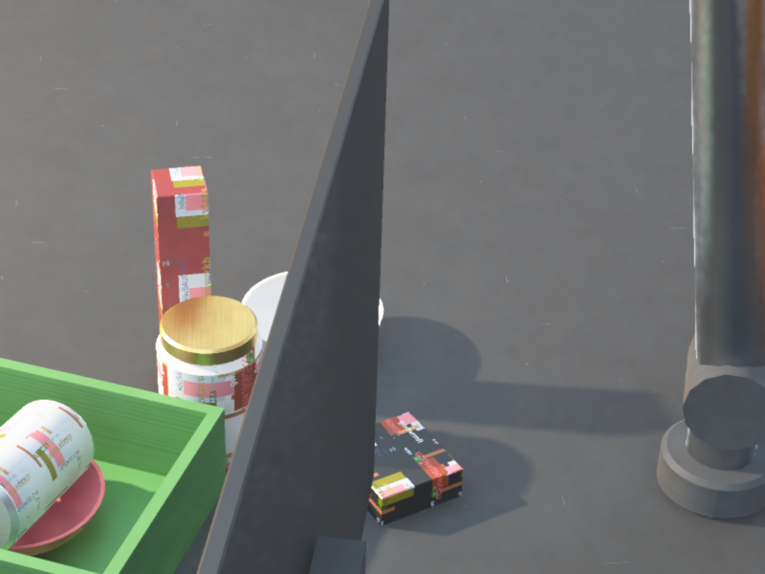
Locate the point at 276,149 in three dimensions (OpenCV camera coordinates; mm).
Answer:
(-107, -139, 1768)

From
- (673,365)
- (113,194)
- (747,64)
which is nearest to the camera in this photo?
(747,64)

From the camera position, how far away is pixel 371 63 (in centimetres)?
95.3

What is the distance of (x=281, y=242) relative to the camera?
1.626 metres

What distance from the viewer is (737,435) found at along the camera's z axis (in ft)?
4.212

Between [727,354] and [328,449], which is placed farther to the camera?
[727,354]

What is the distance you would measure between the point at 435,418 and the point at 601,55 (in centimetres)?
69.0

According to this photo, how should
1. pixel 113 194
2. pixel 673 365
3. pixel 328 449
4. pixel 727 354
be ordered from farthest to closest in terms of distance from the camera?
1. pixel 113 194
2. pixel 673 365
3. pixel 727 354
4. pixel 328 449

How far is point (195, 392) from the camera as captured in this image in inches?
51.36

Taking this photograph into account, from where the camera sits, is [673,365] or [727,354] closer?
[727,354]

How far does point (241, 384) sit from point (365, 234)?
33.3cm

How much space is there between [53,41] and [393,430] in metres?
0.804

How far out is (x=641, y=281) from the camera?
1589 mm

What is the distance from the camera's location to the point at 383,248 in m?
1.623

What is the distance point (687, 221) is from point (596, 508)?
435 mm

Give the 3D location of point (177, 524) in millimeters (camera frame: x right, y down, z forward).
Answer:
(-146, 170, 1247)

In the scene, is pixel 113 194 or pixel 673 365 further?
pixel 113 194

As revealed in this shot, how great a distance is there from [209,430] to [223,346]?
6.3 cm

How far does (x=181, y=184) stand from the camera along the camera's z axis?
133.6cm

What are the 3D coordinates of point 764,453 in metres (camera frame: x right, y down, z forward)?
(0.292, 0.128, 1.336)

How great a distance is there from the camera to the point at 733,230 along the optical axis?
1.202 metres

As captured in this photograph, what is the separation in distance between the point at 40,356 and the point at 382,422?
12.19 inches

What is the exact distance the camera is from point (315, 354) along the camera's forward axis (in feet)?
2.686
